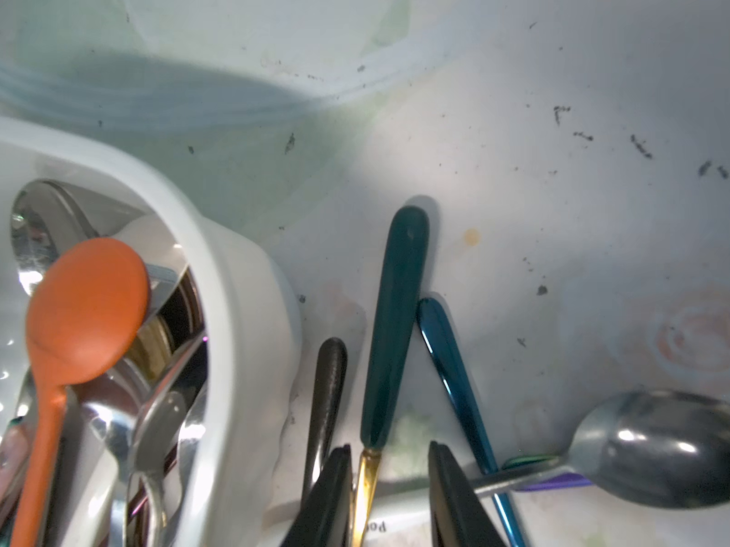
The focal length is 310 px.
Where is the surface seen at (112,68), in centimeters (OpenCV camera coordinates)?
(-12.4, -9.5, 16.1)

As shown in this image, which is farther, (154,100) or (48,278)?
(154,100)

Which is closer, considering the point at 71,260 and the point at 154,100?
the point at 71,260

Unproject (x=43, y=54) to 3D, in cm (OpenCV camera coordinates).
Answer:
(-16.6, -10.6, 17.1)

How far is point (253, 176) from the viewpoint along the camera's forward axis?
14.1 cm

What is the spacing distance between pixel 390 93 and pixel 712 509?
0.189 meters

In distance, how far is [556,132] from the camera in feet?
0.386

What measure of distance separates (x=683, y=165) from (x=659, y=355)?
6.6cm

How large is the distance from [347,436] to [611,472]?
9.5 cm

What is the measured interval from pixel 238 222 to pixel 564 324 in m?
0.141

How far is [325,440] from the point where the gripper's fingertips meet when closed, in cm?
3.8

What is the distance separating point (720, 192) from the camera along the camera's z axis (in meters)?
0.105

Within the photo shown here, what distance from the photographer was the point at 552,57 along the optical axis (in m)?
0.120

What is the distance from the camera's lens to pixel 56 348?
3.83 inches

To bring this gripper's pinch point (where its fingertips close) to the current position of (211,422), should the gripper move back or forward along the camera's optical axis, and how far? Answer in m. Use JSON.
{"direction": "back", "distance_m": 0.029}

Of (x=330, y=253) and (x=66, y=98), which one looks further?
(x=66, y=98)

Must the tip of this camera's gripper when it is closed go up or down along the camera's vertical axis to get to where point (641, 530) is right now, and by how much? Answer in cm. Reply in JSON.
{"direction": "down", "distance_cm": 3.4}

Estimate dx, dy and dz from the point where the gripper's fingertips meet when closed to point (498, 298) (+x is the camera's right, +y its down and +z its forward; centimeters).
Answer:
(4.7, -4.4, 2.4)

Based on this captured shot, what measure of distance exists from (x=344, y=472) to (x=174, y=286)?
77mm

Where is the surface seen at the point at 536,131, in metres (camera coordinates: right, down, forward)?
(0.068, -0.052, 0.119)

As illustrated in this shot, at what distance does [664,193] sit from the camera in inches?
4.28

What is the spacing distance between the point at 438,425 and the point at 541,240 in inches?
3.10

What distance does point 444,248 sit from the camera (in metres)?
0.123

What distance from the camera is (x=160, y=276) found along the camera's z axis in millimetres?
105

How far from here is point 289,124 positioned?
0.139 m
